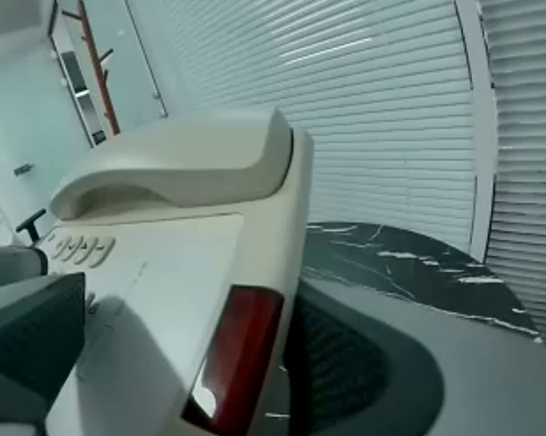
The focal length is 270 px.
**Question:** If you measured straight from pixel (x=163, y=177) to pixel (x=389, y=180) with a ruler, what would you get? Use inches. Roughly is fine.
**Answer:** 27

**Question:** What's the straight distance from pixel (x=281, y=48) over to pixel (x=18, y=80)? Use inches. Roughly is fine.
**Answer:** 125

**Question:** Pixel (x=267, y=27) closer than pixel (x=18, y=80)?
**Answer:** yes

